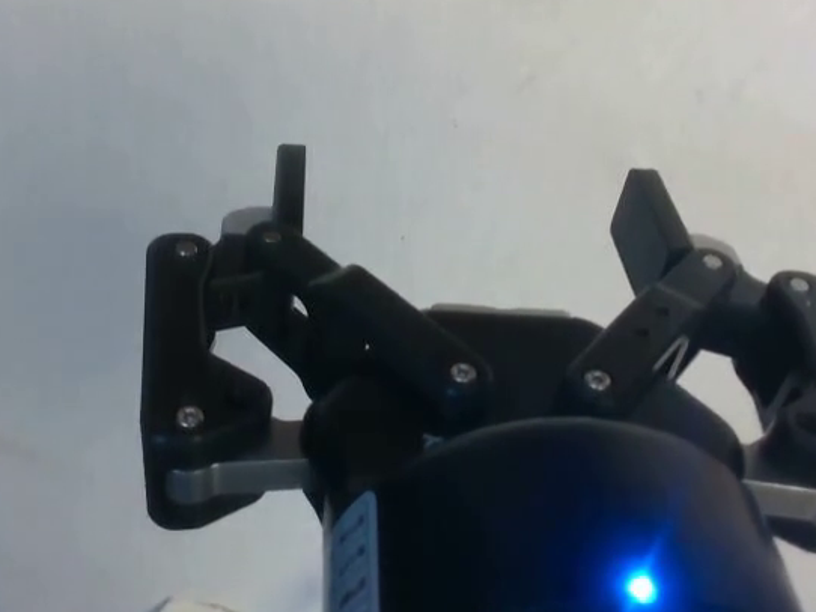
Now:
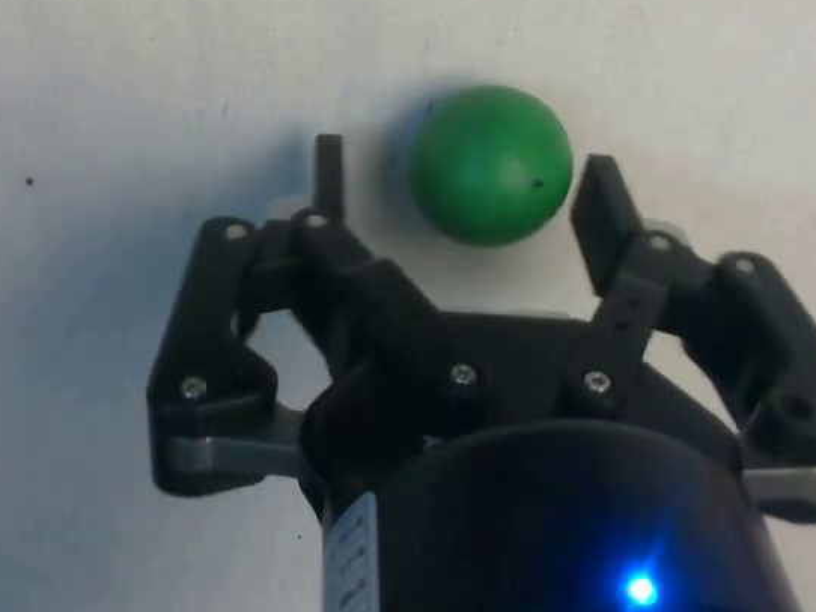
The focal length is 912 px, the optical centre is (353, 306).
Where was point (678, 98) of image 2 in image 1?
out of view
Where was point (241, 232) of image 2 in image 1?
moved
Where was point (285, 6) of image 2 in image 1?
out of view
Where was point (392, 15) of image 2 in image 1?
out of view
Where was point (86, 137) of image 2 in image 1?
out of view
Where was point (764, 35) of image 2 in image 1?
out of view
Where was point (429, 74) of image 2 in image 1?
out of view
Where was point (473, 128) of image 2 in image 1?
out of view
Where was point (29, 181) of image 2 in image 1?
out of view
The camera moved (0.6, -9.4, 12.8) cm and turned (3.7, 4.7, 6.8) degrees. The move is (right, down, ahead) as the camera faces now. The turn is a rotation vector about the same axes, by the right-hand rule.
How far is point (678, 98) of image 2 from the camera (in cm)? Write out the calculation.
Match in image 1: out of view, so can't triangulate
Estimated depth ≈ 26.3 cm
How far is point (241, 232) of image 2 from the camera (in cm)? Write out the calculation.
Match in image 1: it moved, so can't triangulate
Estimated depth ≈ 18.5 cm
